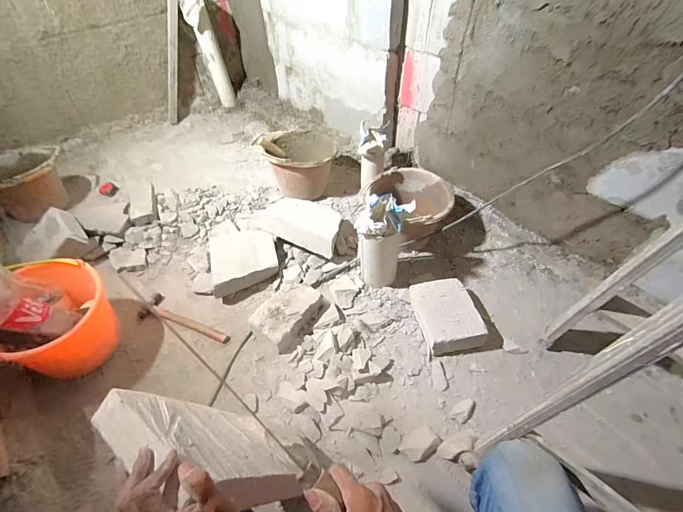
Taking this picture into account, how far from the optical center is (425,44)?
113.2 cm

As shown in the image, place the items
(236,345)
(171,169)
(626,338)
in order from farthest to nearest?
(171,169), (236,345), (626,338)

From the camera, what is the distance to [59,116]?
1.58 metres

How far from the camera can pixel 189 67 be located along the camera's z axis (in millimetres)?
1770

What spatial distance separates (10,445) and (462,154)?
4.979ft

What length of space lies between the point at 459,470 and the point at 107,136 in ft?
6.79

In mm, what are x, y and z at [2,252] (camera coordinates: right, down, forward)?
(-1202, -11, 1200)

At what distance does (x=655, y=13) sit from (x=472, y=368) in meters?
0.88

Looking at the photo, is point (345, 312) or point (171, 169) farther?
point (171, 169)

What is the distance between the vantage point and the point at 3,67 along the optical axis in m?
1.38

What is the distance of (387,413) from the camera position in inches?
32.81

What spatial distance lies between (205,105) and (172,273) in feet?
4.06

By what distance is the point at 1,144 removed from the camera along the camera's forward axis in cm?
148.8

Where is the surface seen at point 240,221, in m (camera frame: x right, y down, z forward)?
(-0.378, -0.130, 1.271)

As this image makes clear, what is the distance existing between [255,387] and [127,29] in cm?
170.5

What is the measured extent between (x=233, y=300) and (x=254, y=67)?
55.85 inches

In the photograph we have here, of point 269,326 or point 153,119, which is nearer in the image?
point 269,326

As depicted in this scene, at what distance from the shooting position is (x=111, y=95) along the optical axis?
166.1 cm

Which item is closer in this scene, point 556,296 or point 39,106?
point 556,296

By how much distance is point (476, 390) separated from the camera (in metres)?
0.87

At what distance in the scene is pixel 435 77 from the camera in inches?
46.01

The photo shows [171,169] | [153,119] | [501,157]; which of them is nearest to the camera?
[501,157]

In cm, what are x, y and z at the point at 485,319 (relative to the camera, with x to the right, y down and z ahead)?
(42.7, 18.9, 100.3)
